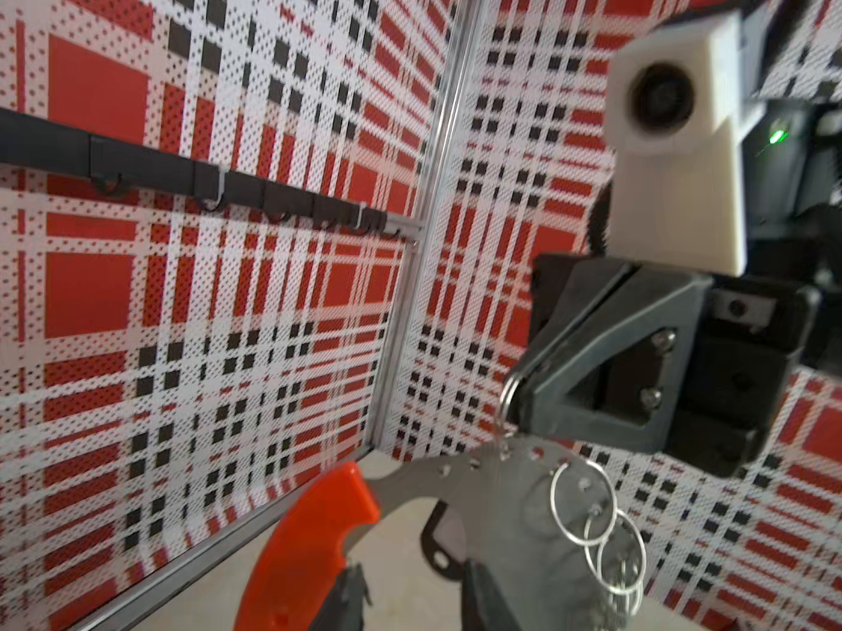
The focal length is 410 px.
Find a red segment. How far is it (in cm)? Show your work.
Position in the image: (88, 306)
Edge pixels: (88, 333), (89, 254)
Size in pixels = √((89 − 88)² + (333 − 254)²) = 79 px
Real size ≈ 6.8 cm
Distance = focal length × real size ÷ size in pixels = 410 × 6.8 ÷ 79 = 35.3 cm
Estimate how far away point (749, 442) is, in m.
0.147
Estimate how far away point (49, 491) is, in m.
0.394
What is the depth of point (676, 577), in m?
0.723
